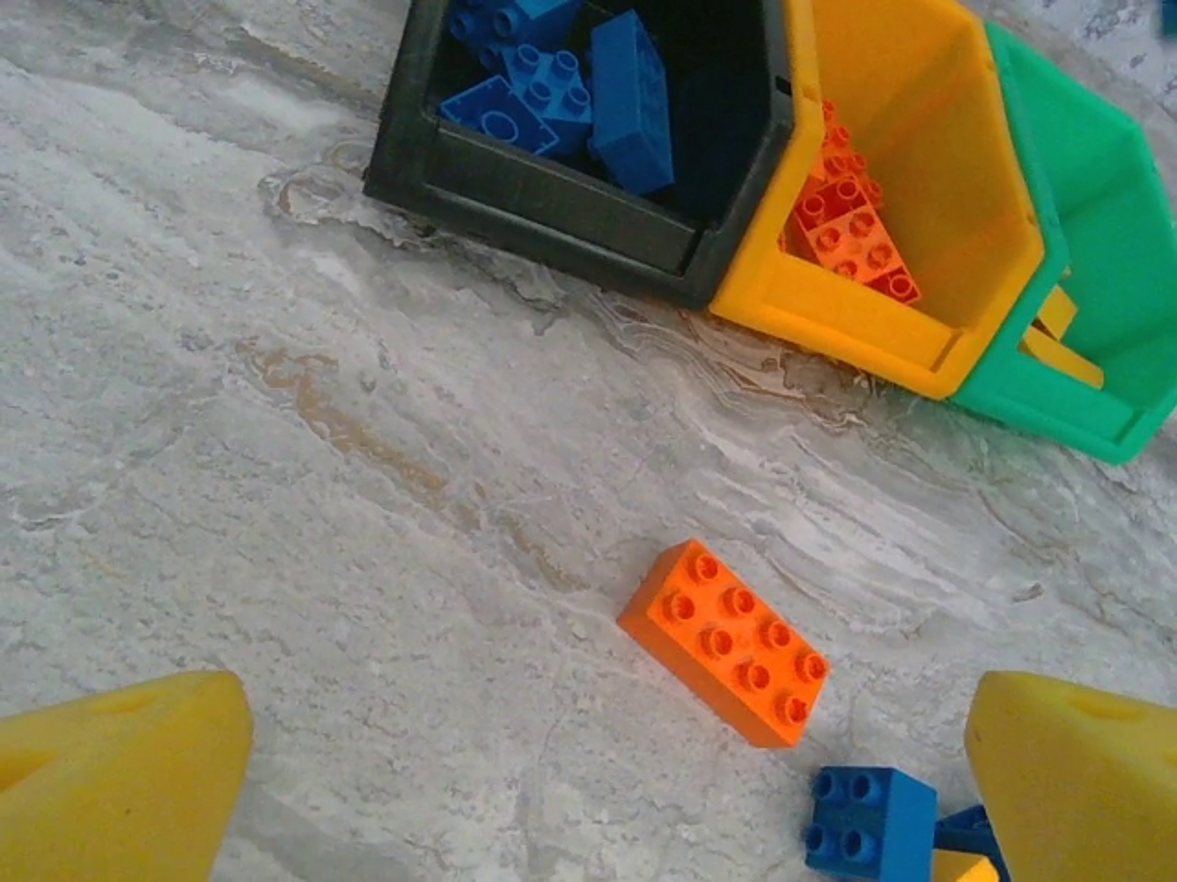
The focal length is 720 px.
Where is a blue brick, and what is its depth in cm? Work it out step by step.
Location: (872, 825)
Edge pixels: (812, 819), (933, 828)
Apparent span = √((933 - 812)² + (828 - 819)²) = 121 px
Actual span ≈ 3.6 cm
Depth = focal length · actual span / apparent span = 720 · 3.6 / 121 = 21.4 cm
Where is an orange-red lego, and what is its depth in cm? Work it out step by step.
Location: (692, 614)
Edge pixels: (650, 575), (808, 719)
Apparent span = √((808 - 650)² + (719 - 575)²) = 214 px
Actual span ≈ 6.5 cm
Depth = focal length · actual span / apparent span = 720 · 6.5 / 214 = 21.9 cm
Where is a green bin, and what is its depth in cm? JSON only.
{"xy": [1097, 192], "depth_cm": 38.1}
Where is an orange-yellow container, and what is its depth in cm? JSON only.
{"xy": [909, 74], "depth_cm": 34.7}
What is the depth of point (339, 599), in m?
0.193
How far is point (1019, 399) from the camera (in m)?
0.308
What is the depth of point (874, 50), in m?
0.339
